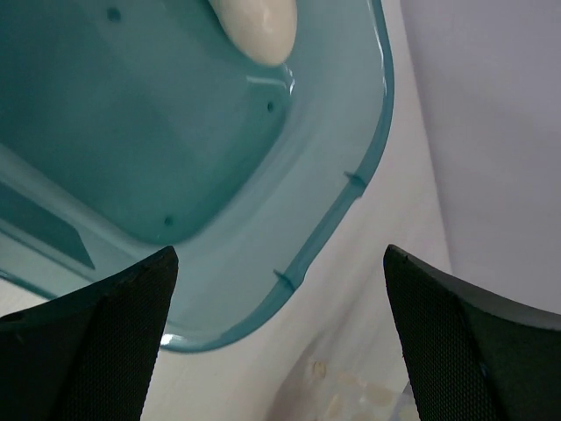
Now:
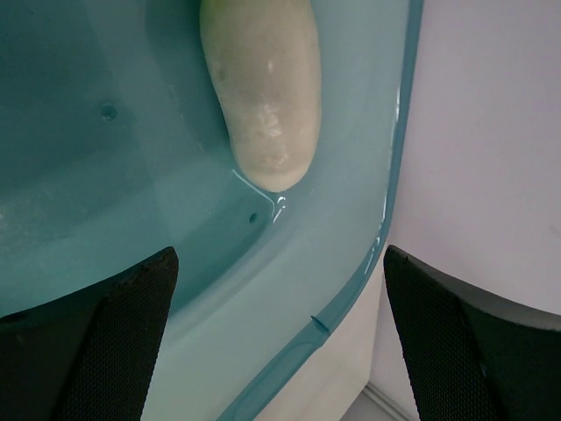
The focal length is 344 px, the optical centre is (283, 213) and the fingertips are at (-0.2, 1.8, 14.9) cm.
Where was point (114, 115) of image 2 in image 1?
[118, 16]
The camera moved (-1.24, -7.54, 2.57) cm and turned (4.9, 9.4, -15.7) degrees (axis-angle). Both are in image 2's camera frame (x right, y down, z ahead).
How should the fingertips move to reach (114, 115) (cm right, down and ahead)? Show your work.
Same point in image 1: (118, 16)
Lens distortion: small
Corrected for the turn = (118, 16) rotated by (-4.9, -9.4, 15.7) degrees = (114, -6)
Disparity in y = -6 - 115 = -121 px
Pixels from centre = -6 - 213 = -219 px
Depth = (focal length · move down - pixels from centre · move ahead) / disparity = (344 · (-7.54) - (-219) · 2.57) / (-121) = (-2593.76 - (-562.83)) / (-121) = -2030.93 / (-121) = 16.8 cm
Right of the camera = (x - centre x) · depth / focal length = (114 - 283) · 16.8 / 344 = -8.3 cm
Down from the camera = (y - centre y) · depth / focal length = (115 - 213) · 16.8 / 344 = -4.8 cm
From the fingertips = (right, down, depth) - fingertips = (-8.3, -4.8, 16.8) - (-0.2, 1.8, 14.9) = (-8.1, -6.6, 1.9) cm
Would the fingertips close on that exact spot? no
